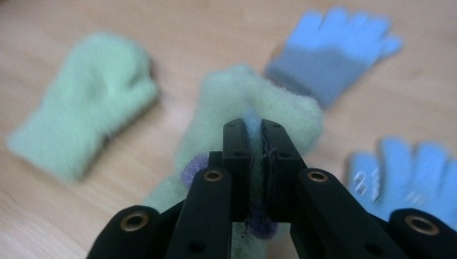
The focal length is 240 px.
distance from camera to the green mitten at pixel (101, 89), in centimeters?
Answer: 17.0
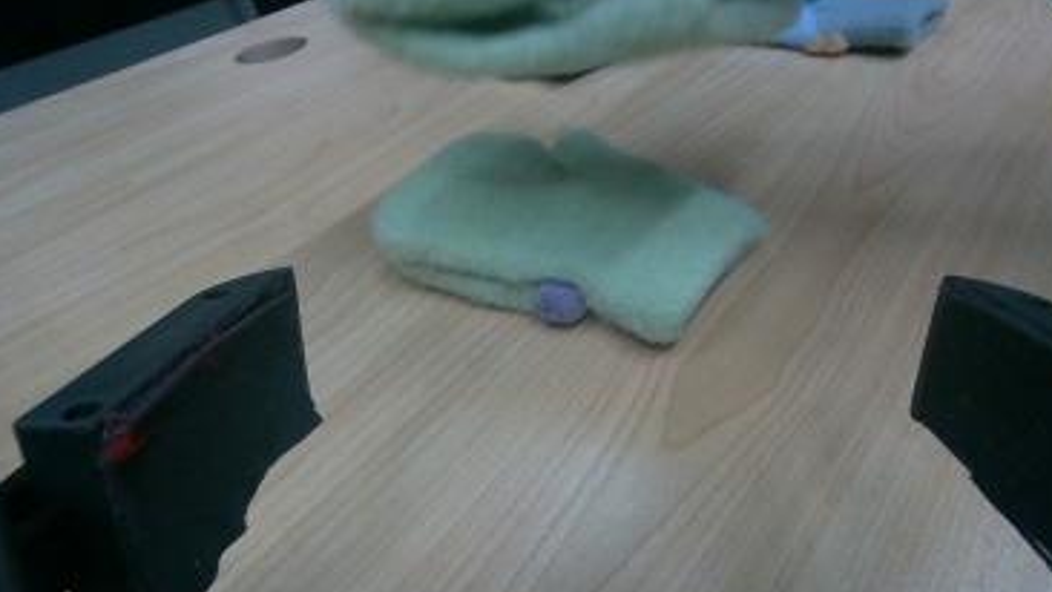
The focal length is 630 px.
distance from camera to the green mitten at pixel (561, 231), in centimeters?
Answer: 19.0
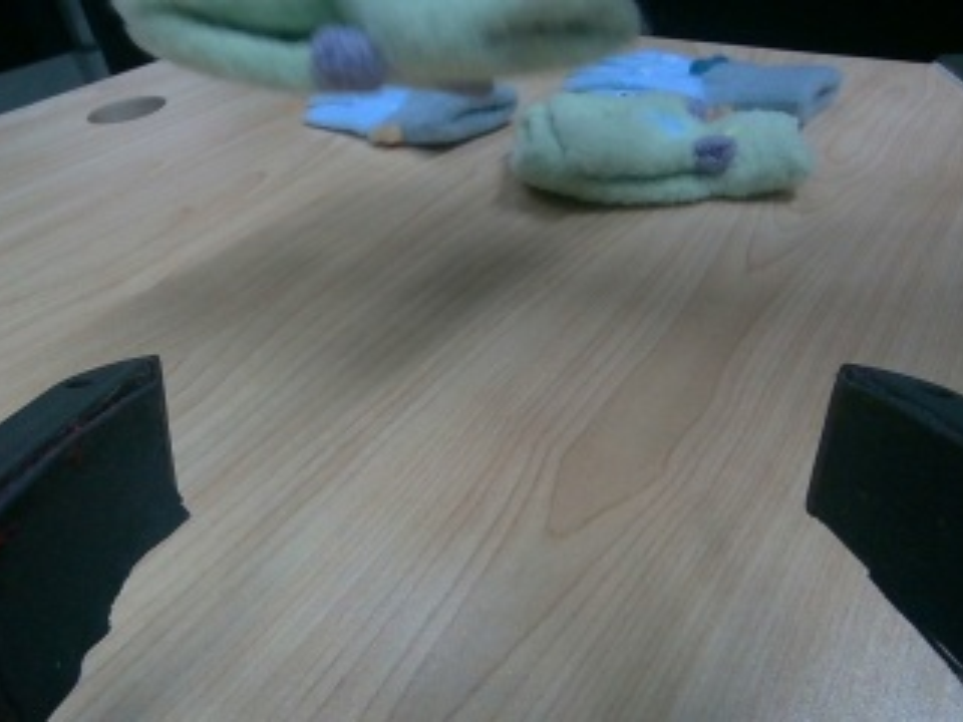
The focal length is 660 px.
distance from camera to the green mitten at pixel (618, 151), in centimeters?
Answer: 24.9
